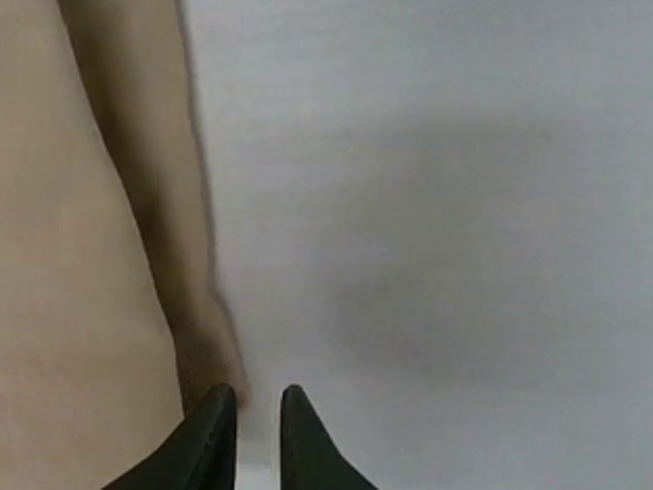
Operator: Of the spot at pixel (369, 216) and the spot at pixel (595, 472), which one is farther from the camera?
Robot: spot at pixel (595, 472)
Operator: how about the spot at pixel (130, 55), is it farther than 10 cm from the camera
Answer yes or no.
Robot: yes
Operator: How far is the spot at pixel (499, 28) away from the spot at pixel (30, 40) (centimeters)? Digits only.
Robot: 9.3
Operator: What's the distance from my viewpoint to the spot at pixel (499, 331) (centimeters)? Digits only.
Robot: 19.1
